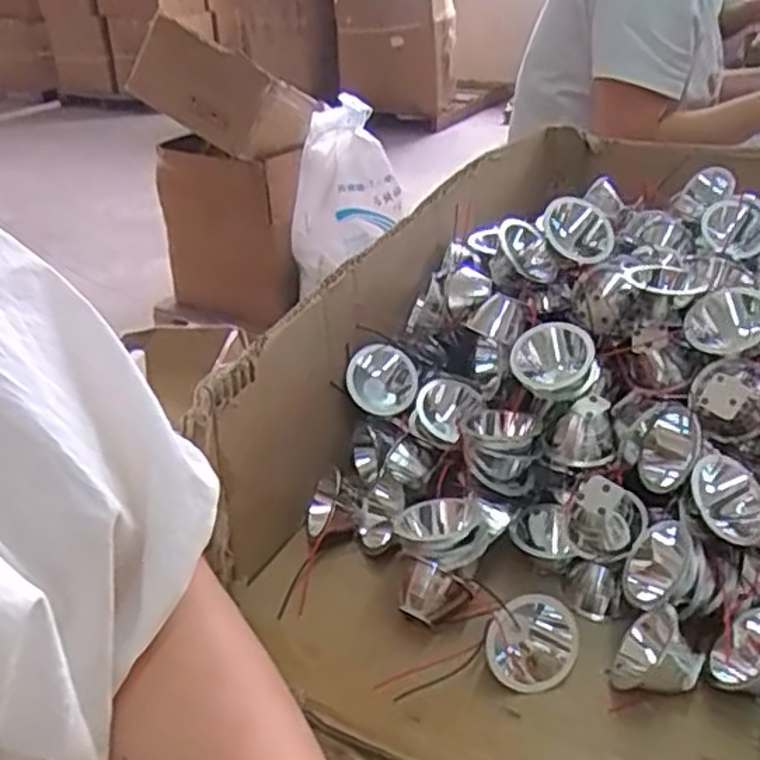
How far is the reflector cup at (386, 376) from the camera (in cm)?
47.1
